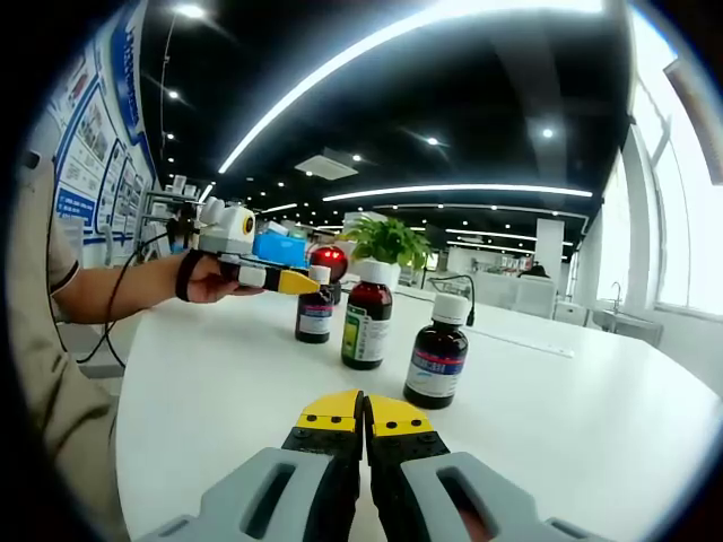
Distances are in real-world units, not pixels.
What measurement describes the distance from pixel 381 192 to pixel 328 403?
4932 millimetres

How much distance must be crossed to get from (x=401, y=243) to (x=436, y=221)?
15.337 ft

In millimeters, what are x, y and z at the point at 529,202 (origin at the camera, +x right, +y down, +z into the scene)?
(3170, -1507, 3845)

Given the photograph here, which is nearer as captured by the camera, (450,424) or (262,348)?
(450,424)

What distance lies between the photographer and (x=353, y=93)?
7.315 ft

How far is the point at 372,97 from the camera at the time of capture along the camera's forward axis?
2.283 m

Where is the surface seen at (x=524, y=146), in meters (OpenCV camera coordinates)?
(2.093, -1.796, 2.380)

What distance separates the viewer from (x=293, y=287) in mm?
277

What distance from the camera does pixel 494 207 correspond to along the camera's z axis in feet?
13.908

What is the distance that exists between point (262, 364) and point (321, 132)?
3.797 meters

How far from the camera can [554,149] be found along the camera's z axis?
2.157 m

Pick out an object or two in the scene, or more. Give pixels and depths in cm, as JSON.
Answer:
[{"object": "potted plant", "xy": [385, 242], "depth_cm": 95.3}]

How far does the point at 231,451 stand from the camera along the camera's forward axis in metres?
0.096

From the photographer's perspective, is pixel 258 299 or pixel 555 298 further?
pixel 555 298

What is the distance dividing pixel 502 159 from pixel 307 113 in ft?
9.576

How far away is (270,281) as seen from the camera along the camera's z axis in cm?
26.8

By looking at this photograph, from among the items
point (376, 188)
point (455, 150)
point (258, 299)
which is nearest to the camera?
point (258, 299)

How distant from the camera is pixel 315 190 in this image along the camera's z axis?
519.9 centimetres
